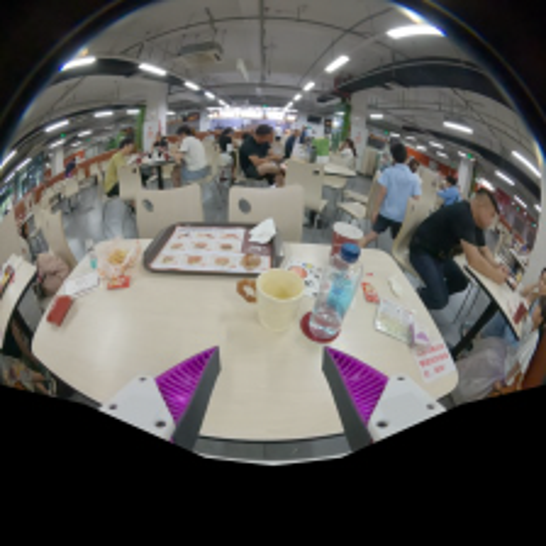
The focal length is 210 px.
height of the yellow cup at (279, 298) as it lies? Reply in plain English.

Its top is 0.102 metres up.

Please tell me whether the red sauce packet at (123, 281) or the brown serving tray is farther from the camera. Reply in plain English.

The brown serving tray is the more distant one.

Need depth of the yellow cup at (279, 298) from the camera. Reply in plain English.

0.462 metres or so.

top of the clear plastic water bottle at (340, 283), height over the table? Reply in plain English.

Its top is 0.210 metres up.

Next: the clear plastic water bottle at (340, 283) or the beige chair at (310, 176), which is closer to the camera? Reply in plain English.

The clear plastic water bottle is in front.

